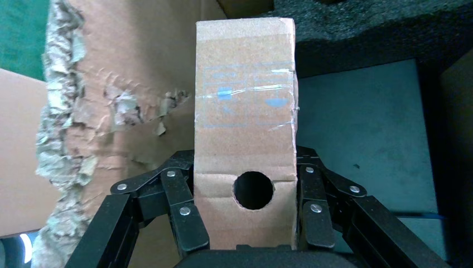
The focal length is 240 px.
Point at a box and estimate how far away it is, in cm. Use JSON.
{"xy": [227, 64], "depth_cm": 12.5}
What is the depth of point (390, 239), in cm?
8.2
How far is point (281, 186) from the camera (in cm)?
11.9
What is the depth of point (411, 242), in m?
0.08
